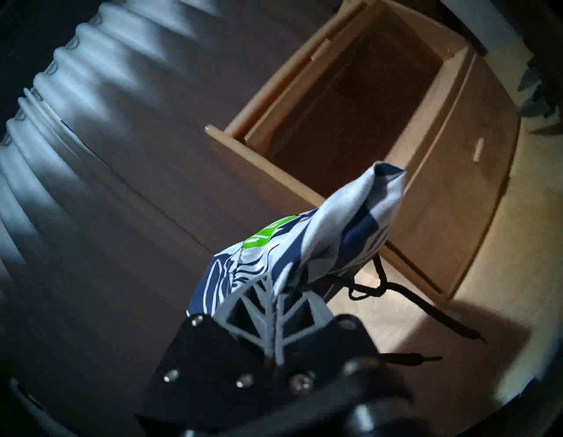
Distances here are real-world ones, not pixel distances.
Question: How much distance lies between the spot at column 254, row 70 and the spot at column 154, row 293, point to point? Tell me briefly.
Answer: About 131.7 cm, straight-line.

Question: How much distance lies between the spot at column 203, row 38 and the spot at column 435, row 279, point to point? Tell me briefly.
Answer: About 158.4 cm, straight-line.

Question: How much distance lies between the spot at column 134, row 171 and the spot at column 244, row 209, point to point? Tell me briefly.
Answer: About 60.5 cm, straight-line.

